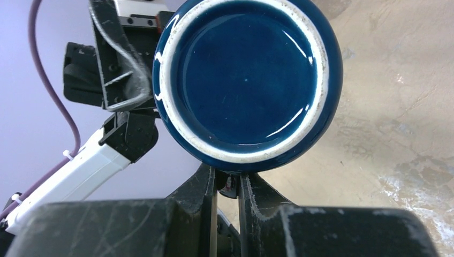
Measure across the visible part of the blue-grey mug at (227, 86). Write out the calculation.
Physical size ≈ 8.2 cm
Edges: (153, 86), (341, 86)
Apparent size = 341 - 153 = 188 px
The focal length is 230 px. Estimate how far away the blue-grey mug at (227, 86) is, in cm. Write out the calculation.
Depth = focal length * physical size / apparent size = 230 * 8.2 / 188 = 10.0 cm
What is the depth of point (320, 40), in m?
0.092
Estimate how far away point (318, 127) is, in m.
0.097
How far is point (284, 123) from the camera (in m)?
0.105
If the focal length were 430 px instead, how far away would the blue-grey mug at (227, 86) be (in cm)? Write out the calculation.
Depth = focal length * physical size / apparent size = 430 * 8.2 / 188 = 18.8 cm
